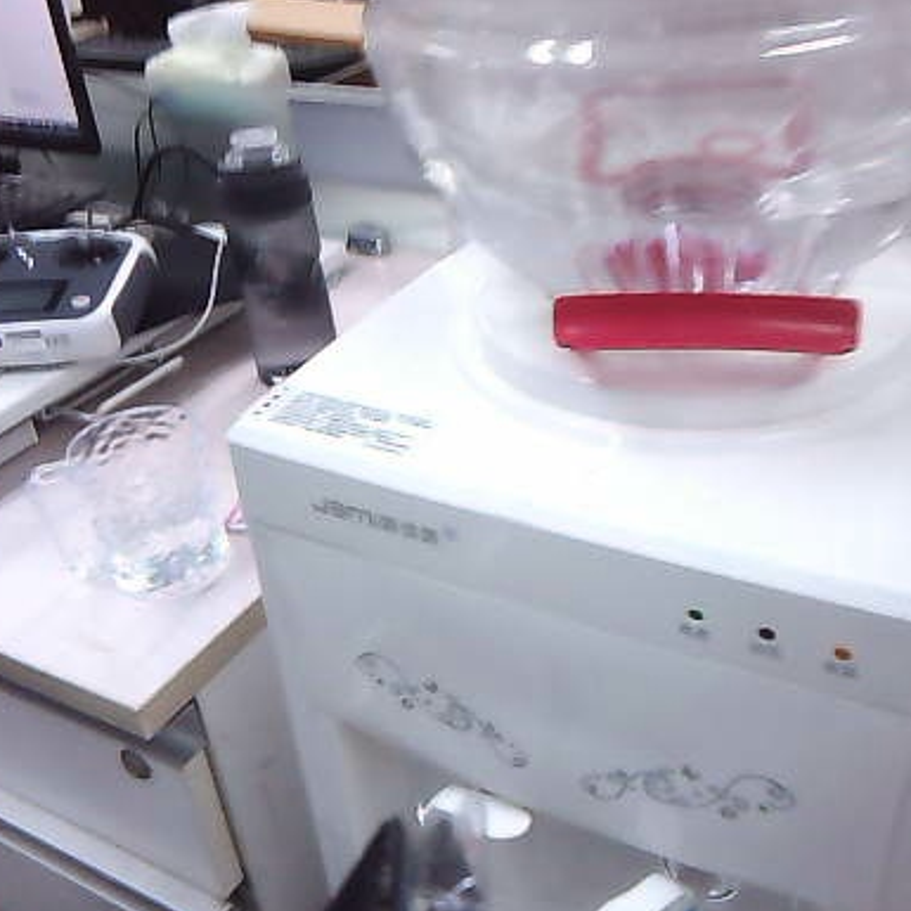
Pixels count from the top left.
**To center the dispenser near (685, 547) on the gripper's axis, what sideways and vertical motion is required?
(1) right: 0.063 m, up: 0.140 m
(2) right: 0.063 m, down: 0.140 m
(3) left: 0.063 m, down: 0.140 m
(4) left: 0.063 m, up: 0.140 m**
2

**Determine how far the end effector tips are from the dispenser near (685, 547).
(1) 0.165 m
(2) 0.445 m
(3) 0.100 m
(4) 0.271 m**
4

